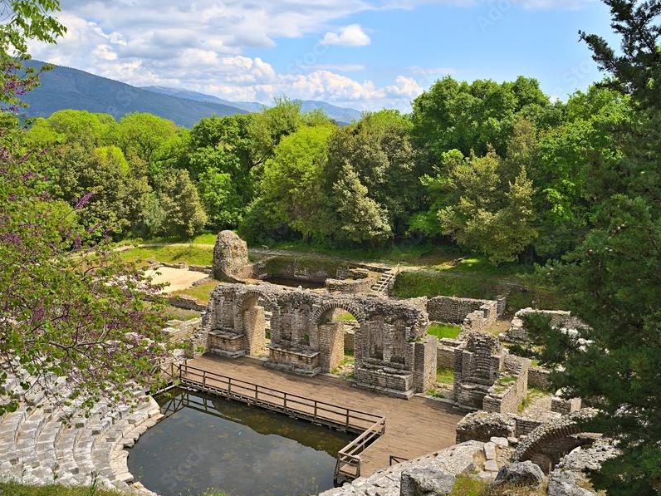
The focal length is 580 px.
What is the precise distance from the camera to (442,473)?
11286mm

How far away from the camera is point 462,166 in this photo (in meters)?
34.6

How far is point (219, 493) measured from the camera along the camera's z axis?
1286cm

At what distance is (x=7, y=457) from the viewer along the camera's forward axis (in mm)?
13873

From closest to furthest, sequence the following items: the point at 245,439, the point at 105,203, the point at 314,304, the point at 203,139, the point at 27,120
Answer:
the point at 27,120 < the point at 245,439 < the point at 314,304 < the point at 105,203 < the point at 203,139

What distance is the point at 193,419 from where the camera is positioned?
19.1 meters

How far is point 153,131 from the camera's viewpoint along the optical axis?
64.3 meters

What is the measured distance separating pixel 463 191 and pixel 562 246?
6519 millimetres

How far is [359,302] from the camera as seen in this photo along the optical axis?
21.2 metres

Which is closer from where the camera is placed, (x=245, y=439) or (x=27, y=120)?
(x=27, y=120)

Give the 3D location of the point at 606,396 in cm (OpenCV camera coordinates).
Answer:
(349, 188, 733)

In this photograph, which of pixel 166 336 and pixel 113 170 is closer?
pixel 166 336

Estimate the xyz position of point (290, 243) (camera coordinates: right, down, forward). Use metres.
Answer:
(-3.10, -0.39, 44.89)

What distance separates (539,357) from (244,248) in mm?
32318

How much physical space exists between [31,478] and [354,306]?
12076mm

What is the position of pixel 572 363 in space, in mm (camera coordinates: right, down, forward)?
(3228, 1539, 7741)

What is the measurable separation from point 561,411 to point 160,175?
1620 inches

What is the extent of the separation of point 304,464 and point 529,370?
9260mm

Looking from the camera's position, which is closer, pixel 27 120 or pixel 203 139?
pixel 27 120

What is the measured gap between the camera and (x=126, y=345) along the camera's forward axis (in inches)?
382

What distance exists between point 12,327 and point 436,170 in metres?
33.1

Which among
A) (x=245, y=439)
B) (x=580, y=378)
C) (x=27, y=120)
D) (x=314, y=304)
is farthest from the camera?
(x=314, y=304)

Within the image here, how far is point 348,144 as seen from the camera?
39129 millimetres
